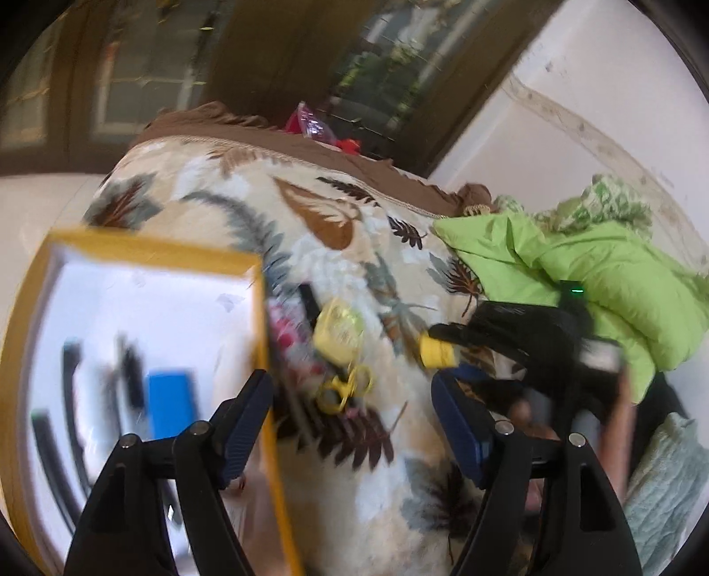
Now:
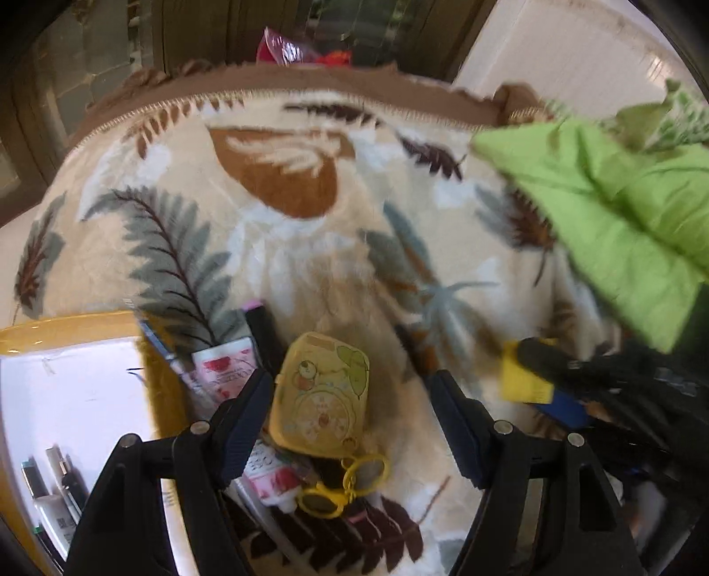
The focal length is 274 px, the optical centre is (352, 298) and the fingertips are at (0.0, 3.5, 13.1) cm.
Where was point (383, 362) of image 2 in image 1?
[370, 328]
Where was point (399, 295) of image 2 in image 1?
[379, 297]
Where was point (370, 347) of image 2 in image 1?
[363, 318]
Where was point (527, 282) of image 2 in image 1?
[456, 312]
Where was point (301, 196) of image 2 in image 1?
[333, 236]
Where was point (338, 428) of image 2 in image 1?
[352, 341]
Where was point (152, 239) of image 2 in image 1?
[244, 232]
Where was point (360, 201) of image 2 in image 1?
[364, 245]
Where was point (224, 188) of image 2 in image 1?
[292, 218]
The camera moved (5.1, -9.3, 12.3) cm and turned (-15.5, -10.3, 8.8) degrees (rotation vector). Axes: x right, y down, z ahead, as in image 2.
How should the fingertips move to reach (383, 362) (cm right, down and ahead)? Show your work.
Same point in image 1: (370, 328)
Lens distortion: small
Without the rotation = (370, 328) rotated by (15.5, 10.3, -8.8) degrees = (420, 246)
Disparity in y = 246 - 362 = -116 px
Pixels from centre = 246 - 298 = -52 px
Depth = (focal length · move down - pixels from centre · move ahead) / disparity = (274 · (-9.3) - (-52) · 12.3) / (-116) = (-2548.2 - (-639.6)) / (-116) = -1908.6 / (-116) = 16.5 cm
Right of the camera = (x - centre x) · depth / focal length = (383 - 352) · 16.5 / 274 = 1.9 cm
Down from the camera = (y - centre y) · depth / focal length = (362 - 298) · 16.5 / 274 = 3.9 cm
Offset = (right, down, depth) - fingertips = (1.9, 3.9, 16.5) - (0.0, 3.5, 13.1) = (1.9, 0.4, 3.4) cm
Between the fingers? no
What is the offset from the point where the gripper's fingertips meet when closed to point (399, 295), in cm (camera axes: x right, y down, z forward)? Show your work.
Same point in image 1: (379, 297)
Lens distortion: small
Without the rotation = (379, 297) rotated by (15.5, 10.3, -8.8) degrees = (426, 211)
Disparity in y = 211 - 295 = -84 px
Pixels from centre = 211 - 298 = -87 px
Depth = (focal length · move down - pixels from centre · move ahead) / disparity = (274 · (-9.3) - (-87) · 12.3) / (-84) = (-2548.2 - (-1070.1)) / (-84) = -1478.1 / (-84) = 17.6 cm
Right of the camera = (x - centre x) · depth / focal length = (399 - 352) · 17.6 / 274 = 3.0 cm
Down from the camera = (y - centre y) · depth / focal length = (295 - 298) · 17.6 / 274 = -0.2 cm
Offset = (right, down, depth) - fingertips = (3.0, -0.2, 17.6) - (0.0, 3.5, 13.1) = (3.0, -3.7, 4.5) cm
Between the fingers? no
